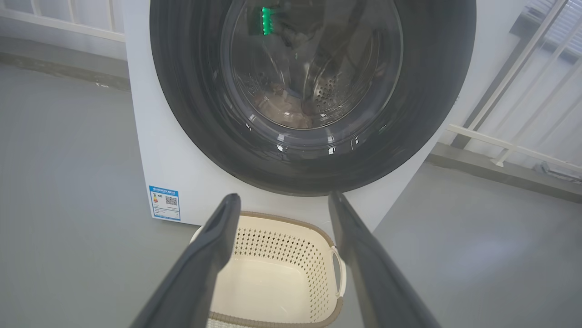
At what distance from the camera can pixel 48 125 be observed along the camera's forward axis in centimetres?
66.6

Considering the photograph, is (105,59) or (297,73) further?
(105,59)

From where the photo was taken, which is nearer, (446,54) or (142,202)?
(446,54)

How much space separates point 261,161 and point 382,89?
251mm

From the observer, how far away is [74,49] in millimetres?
898

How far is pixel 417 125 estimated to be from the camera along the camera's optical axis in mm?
370

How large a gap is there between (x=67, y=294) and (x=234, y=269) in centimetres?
31.7

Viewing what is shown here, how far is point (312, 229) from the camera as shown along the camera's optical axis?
0.506m

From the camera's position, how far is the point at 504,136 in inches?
54.82

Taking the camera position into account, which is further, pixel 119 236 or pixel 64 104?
pixel 64 104

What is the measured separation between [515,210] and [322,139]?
1355 mm

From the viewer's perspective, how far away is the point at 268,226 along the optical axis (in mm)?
509

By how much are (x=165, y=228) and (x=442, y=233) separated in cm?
92.8

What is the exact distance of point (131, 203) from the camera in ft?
1.901

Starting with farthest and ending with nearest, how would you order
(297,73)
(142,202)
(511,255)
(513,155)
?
(513,155)
(511,255)
(142,202)
(297,73)

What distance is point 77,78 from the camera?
0.844 metres

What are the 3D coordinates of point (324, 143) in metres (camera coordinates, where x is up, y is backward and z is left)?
(0.030, -0.437, -0.068)

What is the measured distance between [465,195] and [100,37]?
1.843 metres

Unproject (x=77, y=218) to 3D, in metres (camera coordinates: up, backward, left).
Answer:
(-0.144, -0.509, 0.511)

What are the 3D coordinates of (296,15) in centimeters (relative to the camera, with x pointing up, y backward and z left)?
(22.1, -33.7, -1.0)

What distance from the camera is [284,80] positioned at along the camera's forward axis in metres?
0.399

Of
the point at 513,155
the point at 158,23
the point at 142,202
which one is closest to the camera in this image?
the point at 158,23

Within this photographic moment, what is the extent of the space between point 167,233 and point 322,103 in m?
0.487
